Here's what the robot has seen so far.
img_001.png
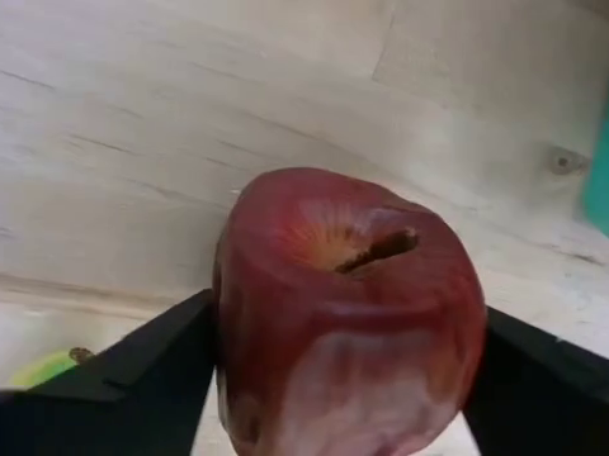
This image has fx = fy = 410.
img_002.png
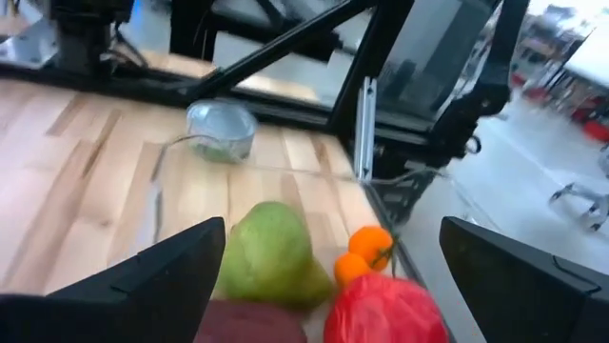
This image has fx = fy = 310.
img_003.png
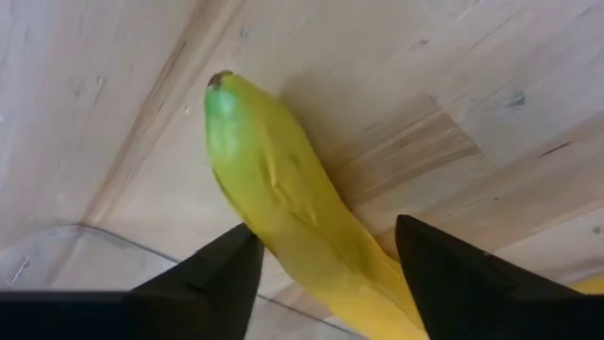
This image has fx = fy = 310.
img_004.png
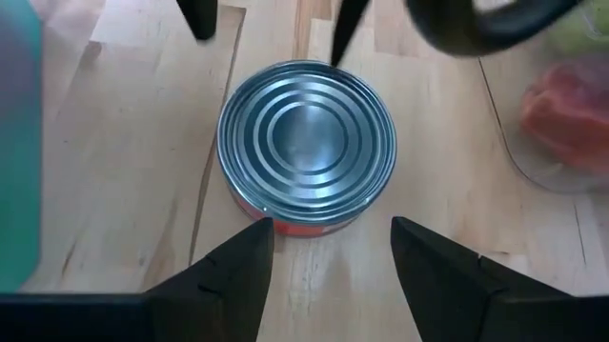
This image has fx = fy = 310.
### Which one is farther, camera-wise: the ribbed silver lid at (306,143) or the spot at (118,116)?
My answer is the spot at (118,116).

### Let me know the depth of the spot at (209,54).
7.6 inches, roughly.

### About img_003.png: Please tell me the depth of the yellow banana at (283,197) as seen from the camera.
Depth: 3.4 inches.

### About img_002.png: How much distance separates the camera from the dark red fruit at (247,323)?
I'd say 7.0 inches.

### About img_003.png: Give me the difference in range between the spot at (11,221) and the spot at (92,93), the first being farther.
Roughly 1.9 inches farther from the camera.

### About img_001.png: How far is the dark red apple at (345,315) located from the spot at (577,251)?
Approximately 4.7 inches.

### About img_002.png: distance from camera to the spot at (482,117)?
Roughly 21.7 inches from the viewpoint.

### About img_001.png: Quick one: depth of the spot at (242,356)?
I'd say 3.0 inches.

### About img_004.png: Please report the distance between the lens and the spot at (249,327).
It's about 3.0 inches away.

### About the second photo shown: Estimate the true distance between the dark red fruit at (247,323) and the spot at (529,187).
Straight line: 132.9 inches.

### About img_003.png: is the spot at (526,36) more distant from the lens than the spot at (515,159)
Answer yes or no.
No.

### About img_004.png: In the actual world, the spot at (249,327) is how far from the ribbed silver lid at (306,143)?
Roughly 3.2 inches.

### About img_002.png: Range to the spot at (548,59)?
I'd say 179.9 inches.

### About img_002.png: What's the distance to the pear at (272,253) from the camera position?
About 8.4 inches from the camera.

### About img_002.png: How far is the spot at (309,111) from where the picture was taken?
Around 20.7 inches.

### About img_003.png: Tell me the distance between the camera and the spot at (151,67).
About 3.5 inches.

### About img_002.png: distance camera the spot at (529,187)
Maybe 111.3 inches.

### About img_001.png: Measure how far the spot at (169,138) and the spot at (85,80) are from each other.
Around 0.9 inches.

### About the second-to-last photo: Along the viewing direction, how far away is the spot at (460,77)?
It's roughly 3.3 inches from the lens.

